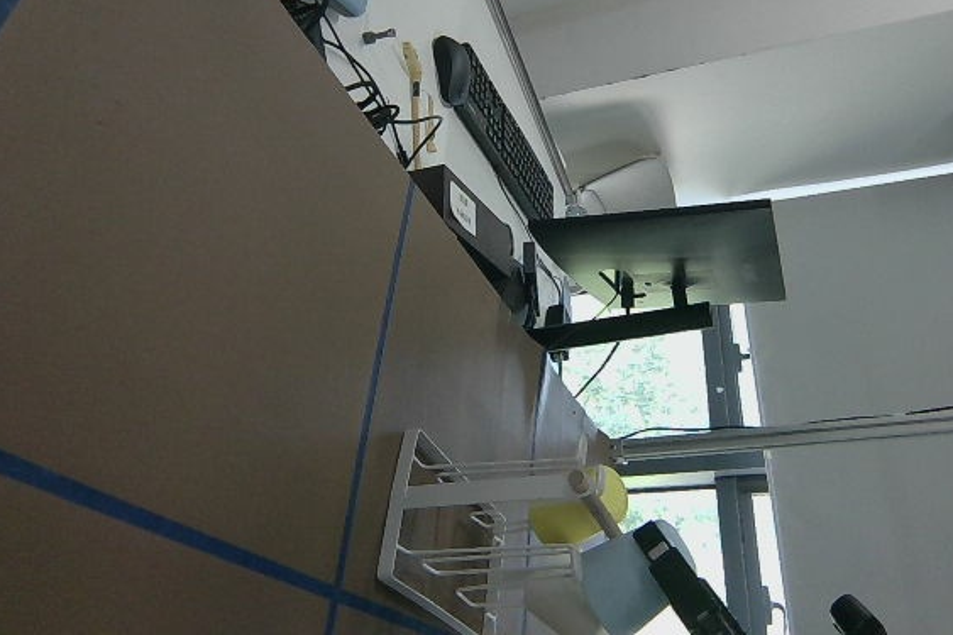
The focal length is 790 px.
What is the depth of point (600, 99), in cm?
245.6
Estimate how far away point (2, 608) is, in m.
0.348
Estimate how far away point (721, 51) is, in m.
2.321
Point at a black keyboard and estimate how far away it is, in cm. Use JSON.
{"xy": [484, 114], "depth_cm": 131.0}
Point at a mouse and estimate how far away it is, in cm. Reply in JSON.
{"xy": [451, 58], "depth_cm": 119.3}
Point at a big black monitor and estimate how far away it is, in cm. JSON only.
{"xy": [683, 261], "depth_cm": 115.3}
